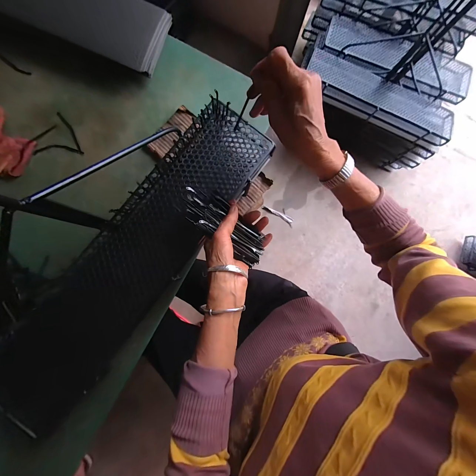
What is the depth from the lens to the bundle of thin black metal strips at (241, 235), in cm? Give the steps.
Opposite edges: (185, 189), (261, 255)
Actual size across the line of sight ~ 15.9 cm
Size in the image = sqrt((261 - 185)**2 + (255 - 189)**2) = 101 px
Focal length ~ 220 px
Depth = focal length * actual size / size in the image = 220 * 15.9 / 101 = 34.6 cm
